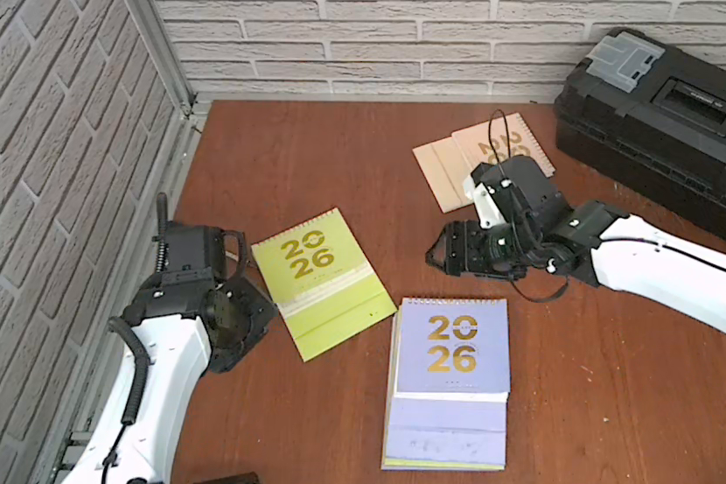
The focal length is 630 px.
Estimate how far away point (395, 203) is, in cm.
107.9
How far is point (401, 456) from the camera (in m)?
0.79
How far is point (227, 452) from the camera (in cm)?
83.1
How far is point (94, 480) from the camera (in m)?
0.43
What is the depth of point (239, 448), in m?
0.83
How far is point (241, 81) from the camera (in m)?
1.25
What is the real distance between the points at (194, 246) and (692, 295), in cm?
49.8
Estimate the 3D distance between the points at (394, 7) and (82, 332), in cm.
72.0
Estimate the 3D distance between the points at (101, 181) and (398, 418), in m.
0.59
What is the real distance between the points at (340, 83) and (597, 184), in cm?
53.2
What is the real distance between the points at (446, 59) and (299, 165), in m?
0.34
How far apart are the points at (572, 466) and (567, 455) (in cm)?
1.6
